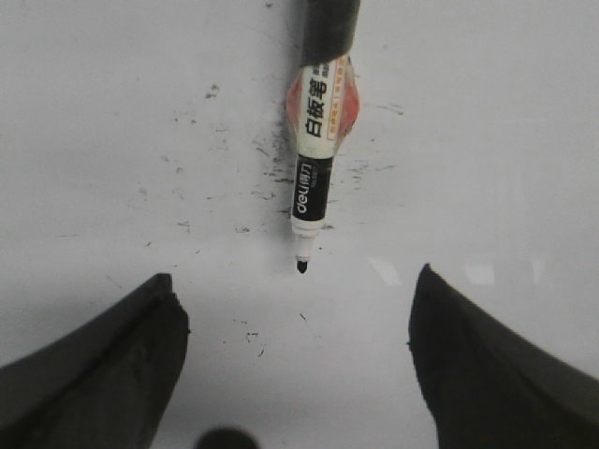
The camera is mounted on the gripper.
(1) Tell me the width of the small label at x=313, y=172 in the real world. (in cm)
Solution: 1.3 centimetres
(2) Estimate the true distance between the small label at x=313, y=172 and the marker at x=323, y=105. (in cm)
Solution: 2.7 centimetres
